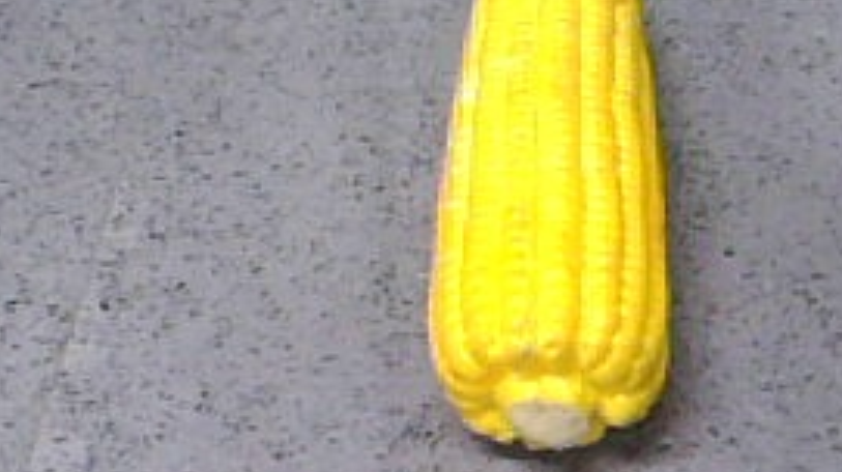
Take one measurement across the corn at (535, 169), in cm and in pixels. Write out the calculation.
Physical span ≈ 4.9 cm
Edges: (445, 169), (663, 169)
Apparent span = 663 - 445 = 218 px
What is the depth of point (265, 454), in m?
0.336
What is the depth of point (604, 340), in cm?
30.6
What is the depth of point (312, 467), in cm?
33.4
